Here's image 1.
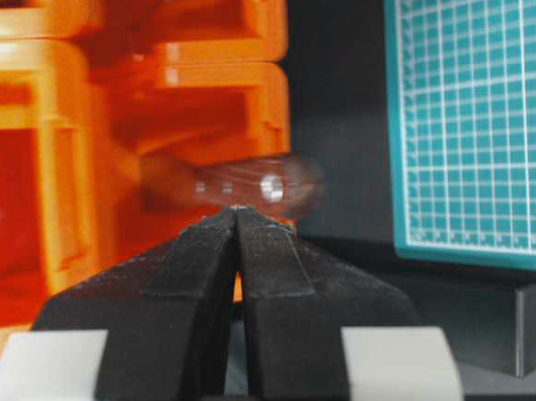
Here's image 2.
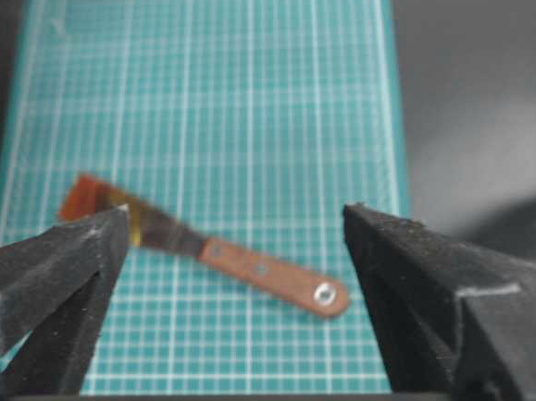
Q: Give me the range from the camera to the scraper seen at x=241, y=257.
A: about 39.6 cm
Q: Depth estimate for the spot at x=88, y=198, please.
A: about 42.7 cm
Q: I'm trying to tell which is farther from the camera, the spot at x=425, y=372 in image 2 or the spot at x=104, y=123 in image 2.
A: the spot at x=104, y=123 in image 2
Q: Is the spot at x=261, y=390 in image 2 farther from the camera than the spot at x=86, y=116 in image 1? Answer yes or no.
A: yes
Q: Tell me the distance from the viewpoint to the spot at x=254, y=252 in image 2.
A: about 39.7 cm
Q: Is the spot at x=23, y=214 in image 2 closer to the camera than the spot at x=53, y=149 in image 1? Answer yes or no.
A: no
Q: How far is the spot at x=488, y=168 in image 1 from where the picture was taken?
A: about 36.1 cm
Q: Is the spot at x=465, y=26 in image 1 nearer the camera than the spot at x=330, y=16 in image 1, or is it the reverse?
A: the spot at x=465, y=26 in image 1
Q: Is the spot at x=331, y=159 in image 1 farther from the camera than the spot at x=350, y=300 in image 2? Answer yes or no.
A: yes
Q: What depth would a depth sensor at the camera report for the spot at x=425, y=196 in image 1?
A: about 39.5 cm
